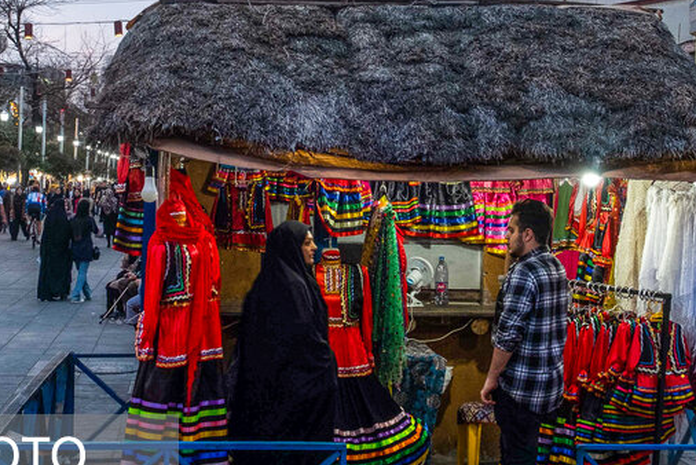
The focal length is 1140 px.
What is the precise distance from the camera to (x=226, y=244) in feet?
26.8

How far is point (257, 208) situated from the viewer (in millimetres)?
8126

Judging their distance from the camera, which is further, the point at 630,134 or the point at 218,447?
the point at 630,134

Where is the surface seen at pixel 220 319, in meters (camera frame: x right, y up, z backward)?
(-0.83, -0.57, -7.50)

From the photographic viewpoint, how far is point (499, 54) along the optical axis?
6.98 meters

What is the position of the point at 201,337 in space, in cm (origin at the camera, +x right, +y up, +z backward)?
(-83, -60, -655)

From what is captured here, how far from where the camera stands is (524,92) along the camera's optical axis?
6672mm

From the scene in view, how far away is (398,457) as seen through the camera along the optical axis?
7.12 meters

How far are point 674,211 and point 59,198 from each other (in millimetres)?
14355

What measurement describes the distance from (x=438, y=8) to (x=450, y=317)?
236cm

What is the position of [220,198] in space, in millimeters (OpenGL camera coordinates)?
(-898, 239, -8110)

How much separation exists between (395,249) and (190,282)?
155 cm

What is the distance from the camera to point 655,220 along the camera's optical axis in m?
7.63

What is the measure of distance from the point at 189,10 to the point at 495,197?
2.88m

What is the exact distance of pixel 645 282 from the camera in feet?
25.0

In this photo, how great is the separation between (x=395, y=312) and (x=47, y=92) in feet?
137

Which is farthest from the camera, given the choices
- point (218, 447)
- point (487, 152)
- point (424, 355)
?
point (424, 355)

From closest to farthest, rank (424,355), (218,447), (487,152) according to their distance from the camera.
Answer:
(218,447) → (487,152) → (424,355)

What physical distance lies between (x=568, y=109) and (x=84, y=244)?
1480 centimetres

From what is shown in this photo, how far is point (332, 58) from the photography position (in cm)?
691

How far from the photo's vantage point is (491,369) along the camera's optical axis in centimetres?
609

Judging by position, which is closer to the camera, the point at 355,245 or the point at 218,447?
the point at 218,447
